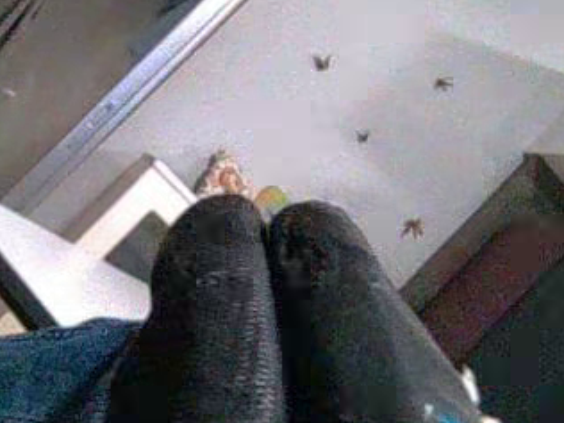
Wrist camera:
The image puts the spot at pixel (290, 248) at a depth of three inches.
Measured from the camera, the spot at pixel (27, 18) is fifty-four inches away.
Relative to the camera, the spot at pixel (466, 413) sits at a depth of three inches.
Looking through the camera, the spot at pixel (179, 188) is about fifty inches away.
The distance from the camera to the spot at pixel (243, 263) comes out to three inches.
